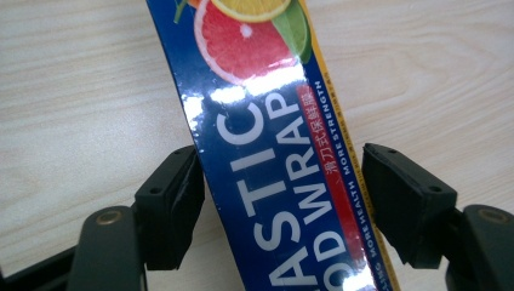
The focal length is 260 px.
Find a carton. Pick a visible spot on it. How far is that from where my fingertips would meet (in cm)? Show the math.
Where the fingertips would meet: pixel (279, 163), depth ~ 11.4 cm
Carton: pixel (263, 112), depth ~ 7.8 cm
Ahead = object depth - fingertip depth = 7.8 - 11.4 = -3.6 cm
Right of the fingertips ~ -0.8 cm
Down from the fingertips ~ -1.7 cm
Total distance = sqrt(ahead**2 + right**2 + down**2) = sqrt((-3.6)**2 + (-0.8)**2 + (-1.7)**2) = 4.1 cm
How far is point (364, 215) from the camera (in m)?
0.080
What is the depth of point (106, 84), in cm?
12.2
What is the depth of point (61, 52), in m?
0.118
